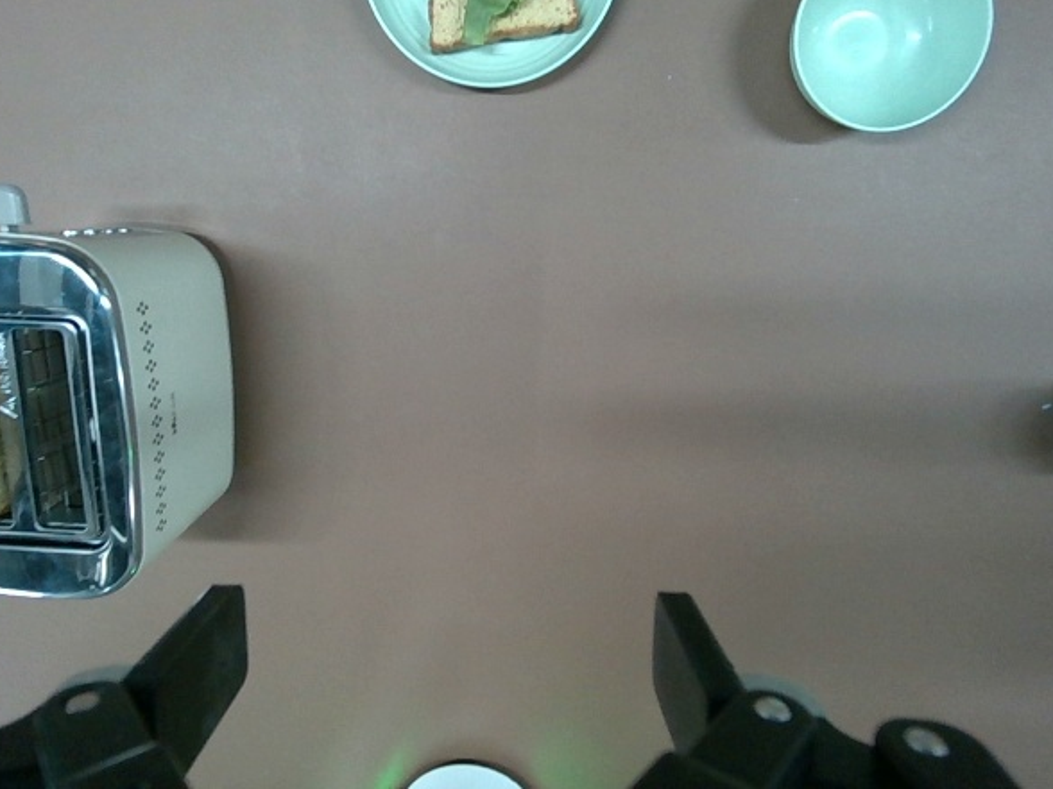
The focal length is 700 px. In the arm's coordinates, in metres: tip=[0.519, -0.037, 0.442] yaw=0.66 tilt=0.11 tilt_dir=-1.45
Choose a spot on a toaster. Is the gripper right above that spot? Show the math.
Toaster: pixel (101, 328)
Going straight down, the gripper lands at: (512, 344)
Gap right in the image ≈ -0.253 m
Gap up in the image ≈ 0.039 m
Image right, in the arm's axes = (cos(yaw), sin(yaw)) = (cos(0.66), sin(0.66)) = (0.790, 0.613)
Image up, in the arm's axes = (-sin(yaw), cos(yaw)) = (-0.613, 0.790)
Move = gap right × image right + gap up × image up = -0.253 × (0.790, 0.613) + 0.039 × (-0.613, 0.790) = (-0.224, -0.124) m
Target = tip + move = (0.519, -0.037) + (-0.224, -0.124) = (0.295, -0.161) m
Length of the move = √((-0.224)² + (-0.124)²) = 0.256 m
Lined up (within 0.02 m)? 0.256 ≥ 0.02, so no
